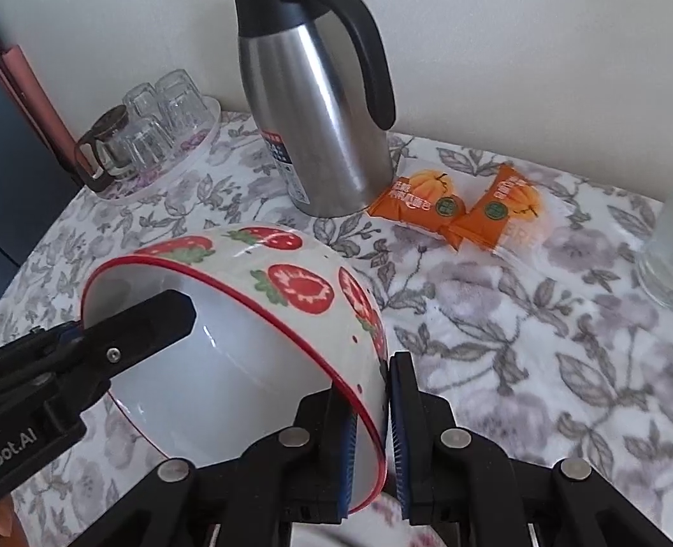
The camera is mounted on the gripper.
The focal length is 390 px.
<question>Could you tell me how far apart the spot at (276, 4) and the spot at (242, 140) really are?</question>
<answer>Somewhere around 329 mm.</answer>
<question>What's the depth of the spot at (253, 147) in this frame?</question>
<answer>About 552 mm.</answer>
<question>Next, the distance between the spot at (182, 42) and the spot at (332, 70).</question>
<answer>About 445 mm, straight-line.</answer>
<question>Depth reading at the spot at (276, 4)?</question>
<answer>It's roughly 257 mm from the lens.</answer>
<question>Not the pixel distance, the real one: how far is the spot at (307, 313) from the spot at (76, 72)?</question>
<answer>Just about 1224 mm.</answer>
